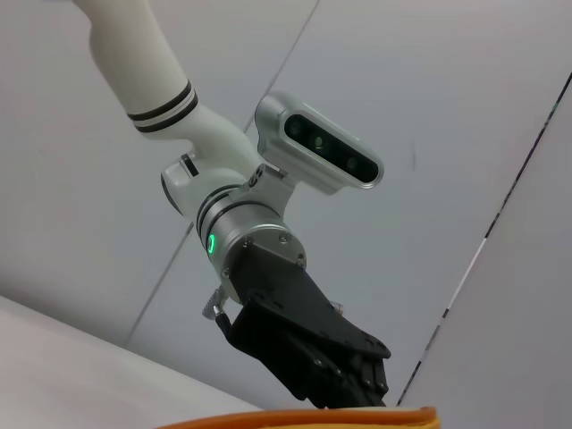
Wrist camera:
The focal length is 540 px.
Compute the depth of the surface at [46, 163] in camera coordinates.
71.6 cm.

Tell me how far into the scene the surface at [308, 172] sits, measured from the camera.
It's roughly 34.9 cm from the lens.

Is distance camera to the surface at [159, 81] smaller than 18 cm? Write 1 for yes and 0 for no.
0

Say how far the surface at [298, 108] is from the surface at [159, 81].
Close to 12.8 cm.

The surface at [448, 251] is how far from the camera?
Somewhere near 88.2 cm.

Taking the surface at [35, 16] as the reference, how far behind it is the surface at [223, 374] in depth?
My estimate is 11.6 cm.

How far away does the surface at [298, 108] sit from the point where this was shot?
About 31.9 cm.

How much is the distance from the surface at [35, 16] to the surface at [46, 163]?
18.6 cm or so.

